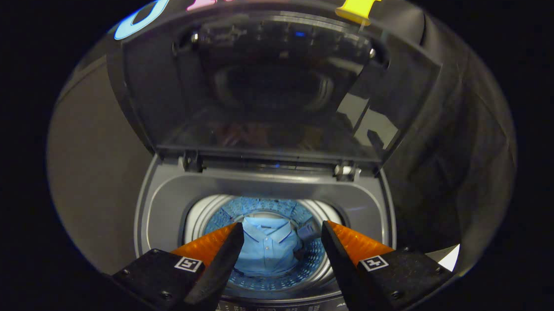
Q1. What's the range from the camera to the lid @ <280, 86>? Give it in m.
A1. 0.160 m.

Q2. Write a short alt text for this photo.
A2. A gripper reaches toward an open top-loading washing machine with a light blue item in its drum.

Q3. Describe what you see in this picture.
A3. A wide-angle view shows two black and orange gripper fingers in front of a top-loading washing machine with its dark lid raised, and parts of colorful letters are visible at the top.

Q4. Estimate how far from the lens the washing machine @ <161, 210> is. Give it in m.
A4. 0.186 m.

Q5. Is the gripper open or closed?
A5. The gripper is open, with a gap between its two fingers.

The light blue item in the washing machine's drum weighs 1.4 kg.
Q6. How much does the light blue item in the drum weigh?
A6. 1.4 kg

